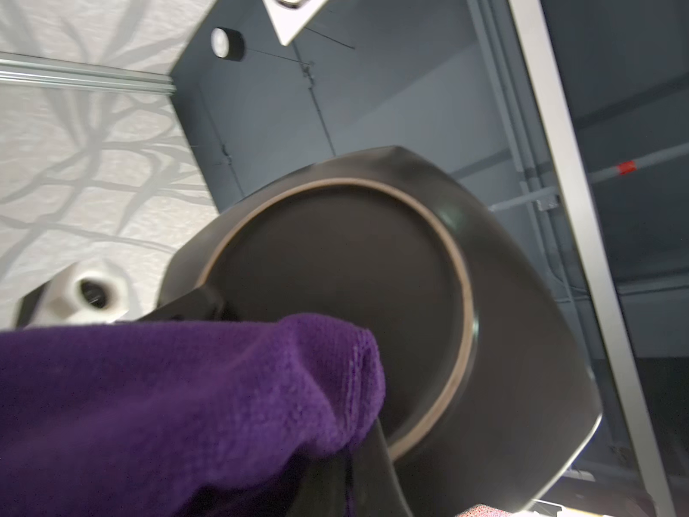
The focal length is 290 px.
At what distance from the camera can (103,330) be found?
81 millimetres

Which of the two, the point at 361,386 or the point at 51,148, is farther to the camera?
the point at 51,148

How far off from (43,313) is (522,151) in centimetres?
198.0

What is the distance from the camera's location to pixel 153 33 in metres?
0.563

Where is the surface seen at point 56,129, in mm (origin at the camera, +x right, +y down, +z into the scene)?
(-531, -222, 540)

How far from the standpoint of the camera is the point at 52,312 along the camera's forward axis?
15.8cm

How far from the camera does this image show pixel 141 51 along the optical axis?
59.3 centimetres

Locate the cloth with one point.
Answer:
(160, 402)

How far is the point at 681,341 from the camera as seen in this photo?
1489mm

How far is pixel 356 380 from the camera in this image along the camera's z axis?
7.6 centimetres

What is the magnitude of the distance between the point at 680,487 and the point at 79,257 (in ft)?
9.201

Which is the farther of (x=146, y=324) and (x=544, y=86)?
(x=544, y=86)

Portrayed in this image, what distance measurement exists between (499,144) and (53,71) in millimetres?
2143

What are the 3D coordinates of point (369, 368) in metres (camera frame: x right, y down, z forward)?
(0.007, 0.028, 0.080)

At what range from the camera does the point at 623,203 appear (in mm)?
1641

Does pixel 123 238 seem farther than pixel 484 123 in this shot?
No

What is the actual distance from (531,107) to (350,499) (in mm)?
1966

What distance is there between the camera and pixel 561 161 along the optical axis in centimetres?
117.1
